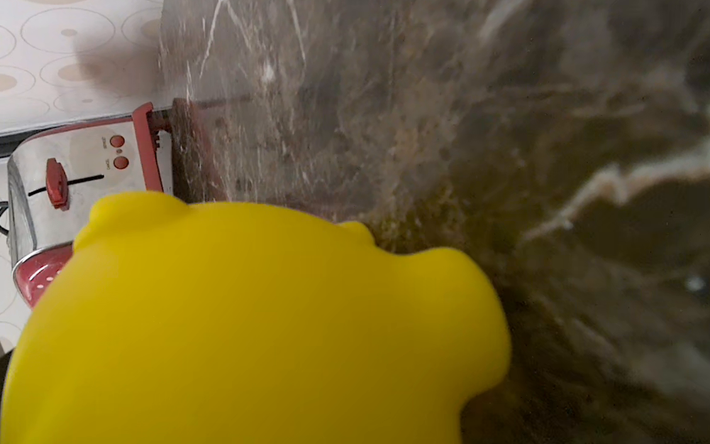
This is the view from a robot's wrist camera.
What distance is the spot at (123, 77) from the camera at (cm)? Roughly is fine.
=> 63 cm
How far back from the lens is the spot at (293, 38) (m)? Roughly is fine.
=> 0.17 m
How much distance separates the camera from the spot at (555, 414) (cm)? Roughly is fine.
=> 10 cm
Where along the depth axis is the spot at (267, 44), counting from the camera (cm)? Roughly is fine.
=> 19 cm
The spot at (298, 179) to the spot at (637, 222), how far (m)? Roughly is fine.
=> 0.13 m
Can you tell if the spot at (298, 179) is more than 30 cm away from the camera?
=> No
